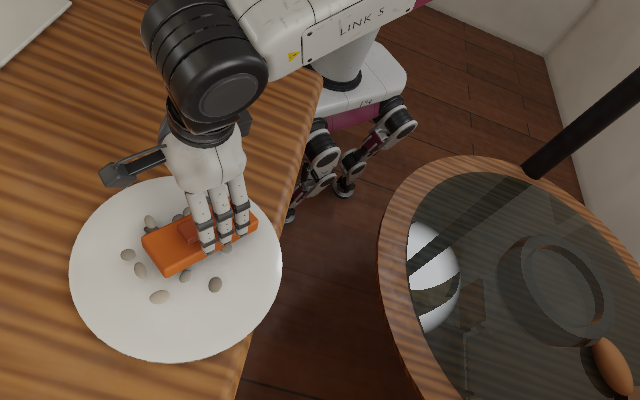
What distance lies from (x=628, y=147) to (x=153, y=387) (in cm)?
243.0

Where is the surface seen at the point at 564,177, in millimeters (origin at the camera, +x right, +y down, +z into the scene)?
(1404, -129, 2241)

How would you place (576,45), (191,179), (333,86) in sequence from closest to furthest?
(191,179) < (333,86) < (576,45)

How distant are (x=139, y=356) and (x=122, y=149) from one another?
298 mm

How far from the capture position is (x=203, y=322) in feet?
1.544

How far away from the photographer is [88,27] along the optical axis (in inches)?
26.75

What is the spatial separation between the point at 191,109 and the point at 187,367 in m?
0.318

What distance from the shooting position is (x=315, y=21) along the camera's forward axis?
0.268 metres

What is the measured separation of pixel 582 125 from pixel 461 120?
3.868 feet

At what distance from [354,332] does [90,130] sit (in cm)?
106.8

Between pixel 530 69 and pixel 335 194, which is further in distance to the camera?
pixel 530 69

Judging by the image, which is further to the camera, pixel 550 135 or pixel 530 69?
pixel 530 69

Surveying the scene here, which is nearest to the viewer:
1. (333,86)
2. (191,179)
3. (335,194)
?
(191,179)

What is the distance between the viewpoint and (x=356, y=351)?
1.324 meters

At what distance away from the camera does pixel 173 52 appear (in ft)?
0.832

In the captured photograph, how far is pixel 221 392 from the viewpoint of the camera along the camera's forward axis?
1.465 ft

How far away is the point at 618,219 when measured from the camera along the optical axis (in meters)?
1.935

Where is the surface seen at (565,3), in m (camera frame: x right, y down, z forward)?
(1.687, -1.350, 2.682)

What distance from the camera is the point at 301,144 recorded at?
2.268 ft

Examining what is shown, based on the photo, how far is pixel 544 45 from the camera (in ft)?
9.626

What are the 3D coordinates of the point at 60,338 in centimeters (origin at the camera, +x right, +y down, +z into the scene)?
(-28.3, 15.1, 42.6)

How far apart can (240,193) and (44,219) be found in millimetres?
264

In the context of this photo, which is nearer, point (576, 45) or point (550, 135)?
point (550, 135)
